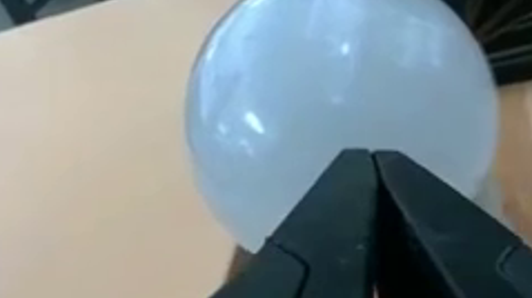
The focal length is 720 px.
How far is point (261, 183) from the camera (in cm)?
12.6
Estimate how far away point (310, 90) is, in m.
0.126
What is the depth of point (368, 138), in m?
0.124
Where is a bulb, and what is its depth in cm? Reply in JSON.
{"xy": [341, 63], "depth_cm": 12.7}
